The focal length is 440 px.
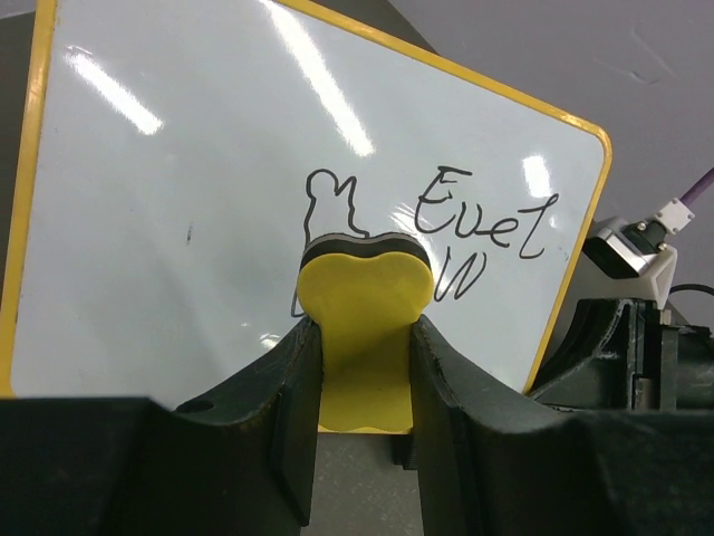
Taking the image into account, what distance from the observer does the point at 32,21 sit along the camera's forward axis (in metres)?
0.284

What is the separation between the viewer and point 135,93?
17.5 cm

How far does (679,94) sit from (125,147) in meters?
0.497

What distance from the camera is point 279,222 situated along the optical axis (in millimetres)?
209

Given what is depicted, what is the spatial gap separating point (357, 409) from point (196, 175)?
12.2 cm

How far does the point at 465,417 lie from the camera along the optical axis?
0.064 m

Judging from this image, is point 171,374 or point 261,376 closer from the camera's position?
point 261,376

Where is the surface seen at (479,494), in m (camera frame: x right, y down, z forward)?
(0.017, 0.032, 0.061)

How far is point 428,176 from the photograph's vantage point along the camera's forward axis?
229mm

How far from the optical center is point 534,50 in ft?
1.583

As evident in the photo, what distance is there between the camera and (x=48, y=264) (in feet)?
0.591

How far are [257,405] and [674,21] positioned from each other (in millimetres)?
514

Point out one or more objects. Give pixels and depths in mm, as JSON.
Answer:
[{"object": "yellow eraser", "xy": [367, 290], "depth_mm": 125}]

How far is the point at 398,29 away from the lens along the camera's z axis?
0.486m

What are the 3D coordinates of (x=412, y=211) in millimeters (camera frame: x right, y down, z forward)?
(26, -30, 232)

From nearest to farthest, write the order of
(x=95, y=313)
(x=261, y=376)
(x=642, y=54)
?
(x=261, y=376), (x=95, y=313), (x=642, y=54)

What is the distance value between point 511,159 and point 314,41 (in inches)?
4.84

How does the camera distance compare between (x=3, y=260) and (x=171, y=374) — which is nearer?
(x=171, y=374)
